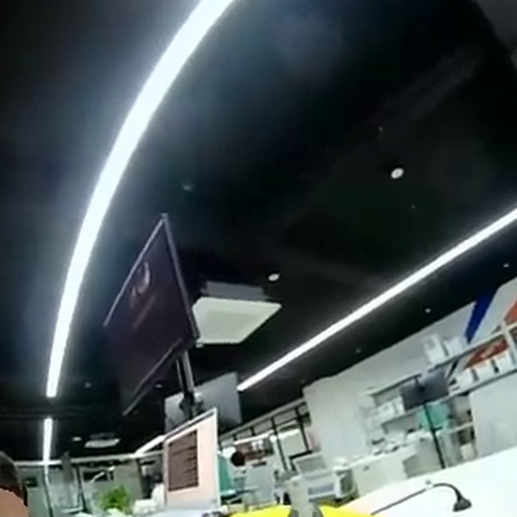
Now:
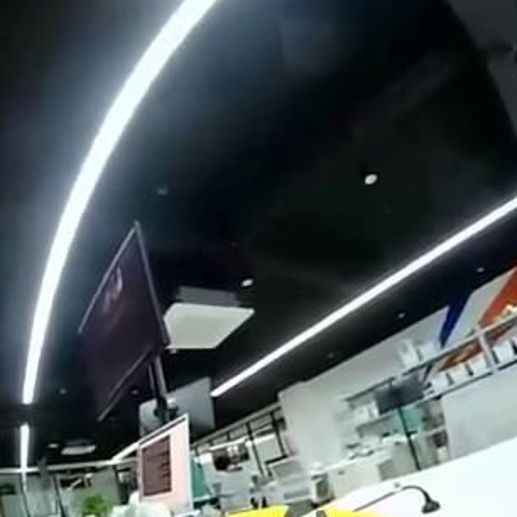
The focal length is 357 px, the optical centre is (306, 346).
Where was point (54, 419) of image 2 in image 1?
[79, 413]
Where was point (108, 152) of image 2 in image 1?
[133, 148]
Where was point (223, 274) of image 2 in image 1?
[248, 269]
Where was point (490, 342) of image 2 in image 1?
[516, 338]
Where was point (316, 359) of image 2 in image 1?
[343, 354]
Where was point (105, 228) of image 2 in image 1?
[130, 224]
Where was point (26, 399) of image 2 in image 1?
[50, 393]
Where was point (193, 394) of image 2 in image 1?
[219, 388]
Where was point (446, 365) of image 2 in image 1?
[472, 362]
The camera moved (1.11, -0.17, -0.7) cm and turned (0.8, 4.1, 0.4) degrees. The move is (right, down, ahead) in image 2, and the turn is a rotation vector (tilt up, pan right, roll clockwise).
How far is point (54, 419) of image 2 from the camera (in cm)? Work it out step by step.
Same point in image 1: (79, 413)
Lens distortion: too large to triangulate
Depth ≈ 431.6 cm
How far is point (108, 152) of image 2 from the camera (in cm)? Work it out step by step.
Same point in image 1: (133, 148)
Lens distortion: too large to triangulate
Depth ≈ 145.9 cm
